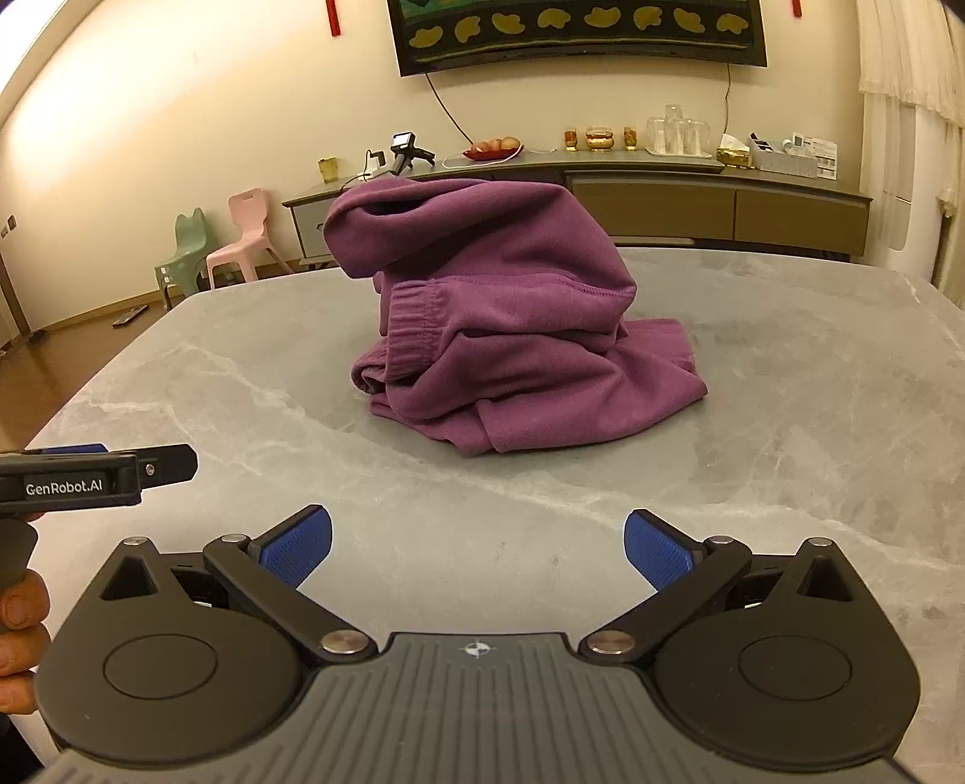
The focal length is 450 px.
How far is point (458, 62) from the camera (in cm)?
137.4
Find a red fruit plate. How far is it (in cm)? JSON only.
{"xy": [492, 154], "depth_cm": 154.6}
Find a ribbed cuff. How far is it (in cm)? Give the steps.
Position in the image: (414, 328)
Edges: (414, 281), (414, 375)
Size in pixels = 375 − 281 = 94 px
Actual size ≈ 5.6 cm
Depth = focal length × actual size / size in pixels = 450 × 5.6 / 94 = 26.8 cm
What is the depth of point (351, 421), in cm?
29.6
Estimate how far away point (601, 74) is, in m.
1.369
